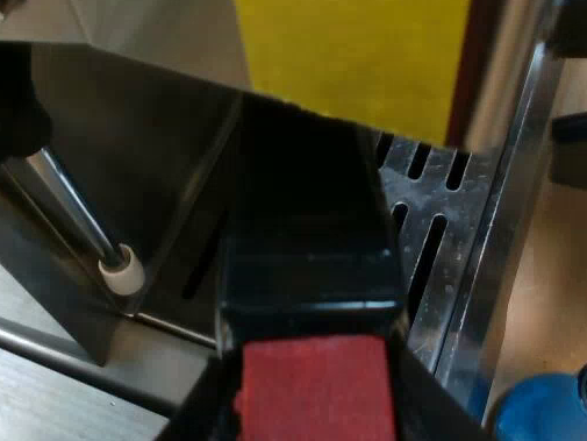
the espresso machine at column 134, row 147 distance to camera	23.1 cm
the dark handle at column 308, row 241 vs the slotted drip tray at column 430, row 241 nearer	the dark handle
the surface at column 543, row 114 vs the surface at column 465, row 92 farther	the surface at column 543, row 114
